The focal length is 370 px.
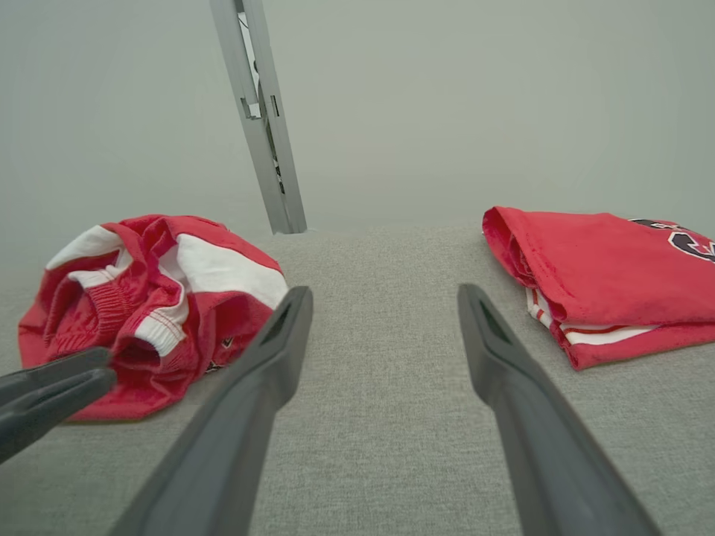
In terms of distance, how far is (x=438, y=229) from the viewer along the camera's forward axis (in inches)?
16.75

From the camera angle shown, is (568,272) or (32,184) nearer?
(568,272)

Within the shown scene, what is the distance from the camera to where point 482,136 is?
66.8 centimetres

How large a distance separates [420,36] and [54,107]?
679 millimetres

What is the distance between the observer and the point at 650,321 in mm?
236

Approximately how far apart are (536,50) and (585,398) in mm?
605

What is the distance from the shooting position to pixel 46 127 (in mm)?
699

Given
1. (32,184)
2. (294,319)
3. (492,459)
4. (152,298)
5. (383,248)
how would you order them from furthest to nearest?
(32,184) > (383,248) > (152,298) > (492,459) > (294,319)

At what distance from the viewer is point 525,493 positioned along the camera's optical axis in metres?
0.062

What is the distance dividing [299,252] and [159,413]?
214mm

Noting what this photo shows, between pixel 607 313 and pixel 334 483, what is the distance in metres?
0.199

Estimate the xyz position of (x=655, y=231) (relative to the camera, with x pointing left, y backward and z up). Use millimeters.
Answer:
(-263, -308, 32)

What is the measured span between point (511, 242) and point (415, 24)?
18.24 inches

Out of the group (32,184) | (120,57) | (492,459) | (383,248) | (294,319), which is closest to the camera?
(294,319)

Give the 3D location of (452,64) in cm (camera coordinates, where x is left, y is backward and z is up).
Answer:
(-16.1, -60.9, 34.5)

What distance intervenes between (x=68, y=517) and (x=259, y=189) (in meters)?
0.628

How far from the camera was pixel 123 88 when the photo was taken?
657 millimetres

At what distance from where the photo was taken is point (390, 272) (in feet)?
1.149

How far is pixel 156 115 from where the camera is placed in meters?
0.680

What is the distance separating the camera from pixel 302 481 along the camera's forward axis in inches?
7.58

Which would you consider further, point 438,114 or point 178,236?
point 438,114

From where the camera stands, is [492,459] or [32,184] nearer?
[492,459]

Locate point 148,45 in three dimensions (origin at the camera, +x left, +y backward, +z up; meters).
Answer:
(0.355, -0.620, 0.379)
